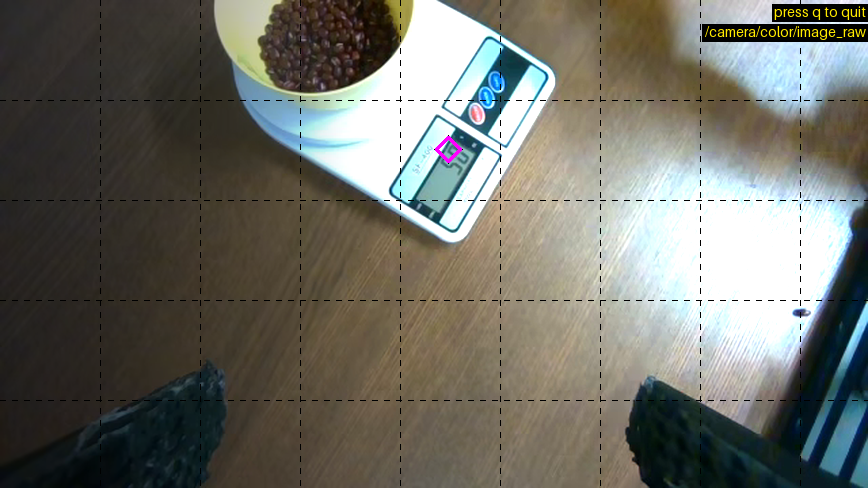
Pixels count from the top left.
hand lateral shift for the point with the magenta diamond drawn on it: 0.010 m right
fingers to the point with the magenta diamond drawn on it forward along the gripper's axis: 0.241 m
